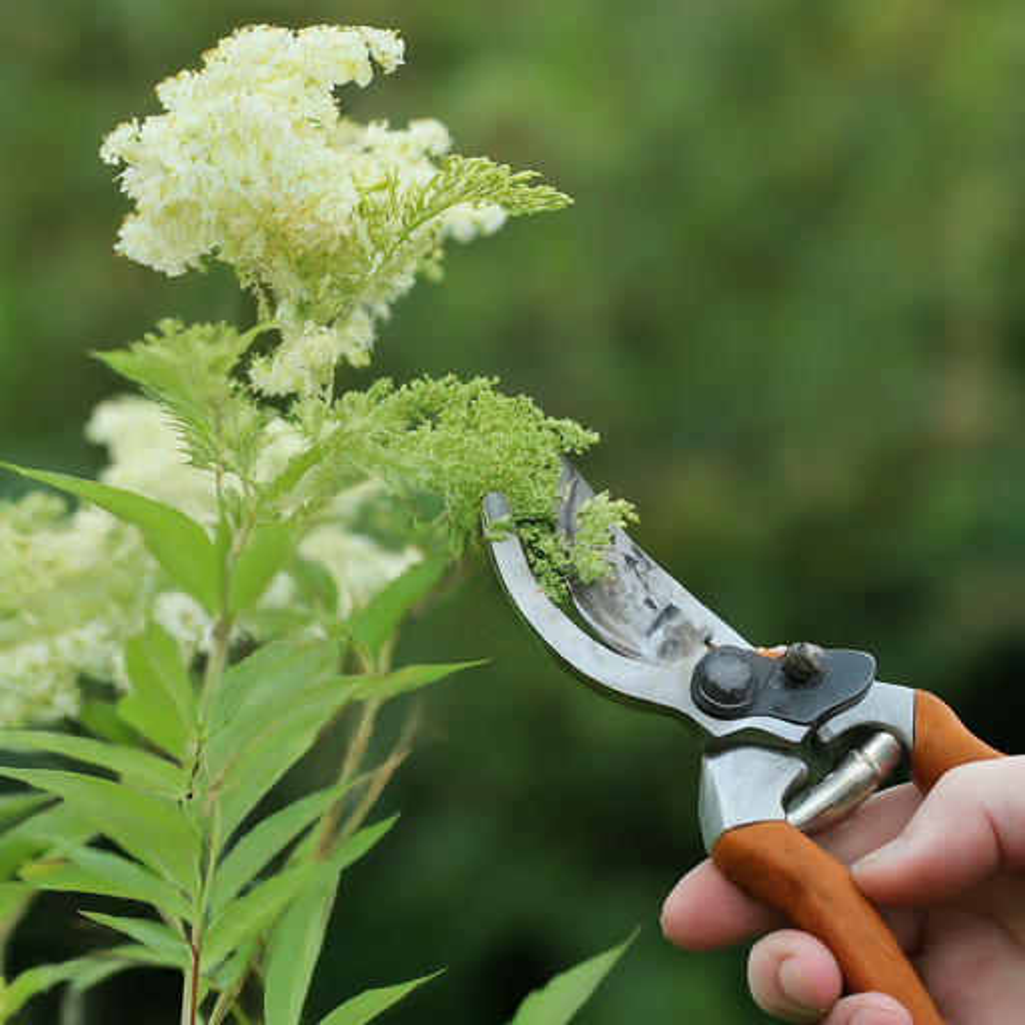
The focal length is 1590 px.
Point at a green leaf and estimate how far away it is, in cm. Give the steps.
Position in the image: (267, 723)
Endpoints: (223, 833), (321, 645)
Apparent size = √((321 − 223)² + (833 − 645)²) = 212 px
Actual size ≈ 4.0 cm
Distance from the camera = focal length × actual size ÷ apparent size = 1590 × 4.0 ÷ 212 = 30.0 cm
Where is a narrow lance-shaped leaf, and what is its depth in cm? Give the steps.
Position in the image: (109, 879)
Endpoints: (27, 865), (191, 907)
Apparent size = √((191 − 27)² + (907 − 865)²) = 169 px
Actual size ≈ 3.1 cm
Distance from the camera = focal length × actual size ÷ apparent size = 1590 × 3.1 ÷ 169 = 29.2 cm
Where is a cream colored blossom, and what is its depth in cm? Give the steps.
Position in the image: (301, 191)
Endpoints: (129, 123), (553, 207)
Apparent size = √((553 − 129)² + (207 − 123)²) = 432 px
Actual size ≈ 8.0 cm
Distance from the camera = focal length × actual size ÷ apparent size = 1590 × 8.0 ÷ 432 = 29.4 cm
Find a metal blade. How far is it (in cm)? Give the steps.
Position in the image: (639, 597)
Endpoints: (559, 483), (695, 659)
Apparent size = √((695 − 559)² + (659 − 483)²) = 222 px
Actual size ≈ 5.0 cm
Distance from the camera = focal length × actual size ÷ apparent size = 1590 × 5.0 ÷ 222 = 35.8 cm
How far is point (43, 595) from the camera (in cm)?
34.5
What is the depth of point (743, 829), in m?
0.330
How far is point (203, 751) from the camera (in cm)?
28.9
